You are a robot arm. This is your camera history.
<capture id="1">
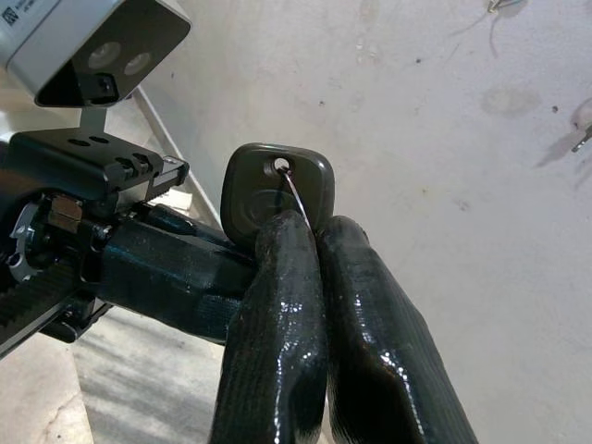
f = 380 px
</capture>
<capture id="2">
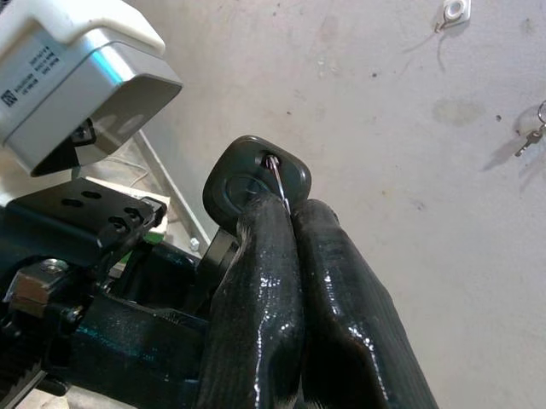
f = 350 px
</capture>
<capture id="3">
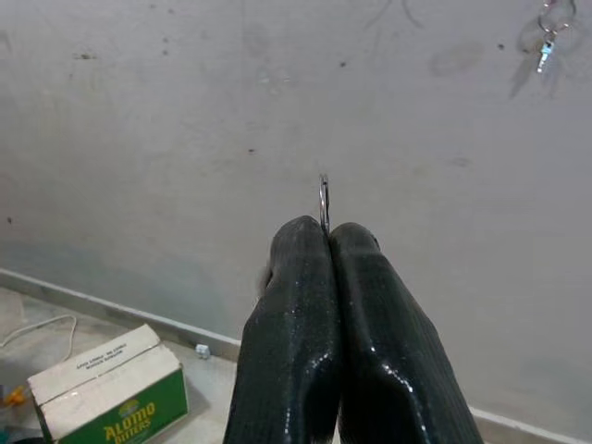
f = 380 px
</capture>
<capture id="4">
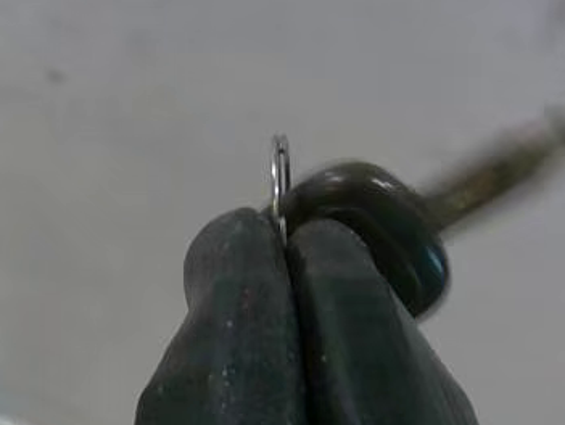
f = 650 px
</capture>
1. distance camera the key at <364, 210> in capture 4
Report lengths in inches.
4.1in
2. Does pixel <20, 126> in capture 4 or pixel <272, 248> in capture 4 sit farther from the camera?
pixel <20, 126> in capture 4
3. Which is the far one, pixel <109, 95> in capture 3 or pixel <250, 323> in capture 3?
pixel <109, 95> in capture 3
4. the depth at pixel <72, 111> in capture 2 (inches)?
3.2in
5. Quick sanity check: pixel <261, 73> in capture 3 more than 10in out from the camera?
yes
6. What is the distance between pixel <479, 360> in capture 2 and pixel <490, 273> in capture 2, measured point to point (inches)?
6.1in
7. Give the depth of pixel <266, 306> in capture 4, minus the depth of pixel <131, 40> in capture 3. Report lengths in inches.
-29.1in
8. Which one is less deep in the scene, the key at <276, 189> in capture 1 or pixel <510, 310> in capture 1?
the key at <276, 189> in capture 1
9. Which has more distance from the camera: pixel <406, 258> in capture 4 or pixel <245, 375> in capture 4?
pixel <406, 258> in capture 4
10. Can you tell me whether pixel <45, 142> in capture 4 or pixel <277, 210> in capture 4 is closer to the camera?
pixel <277, 210> in capture 4
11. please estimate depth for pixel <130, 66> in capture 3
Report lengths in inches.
32.7in
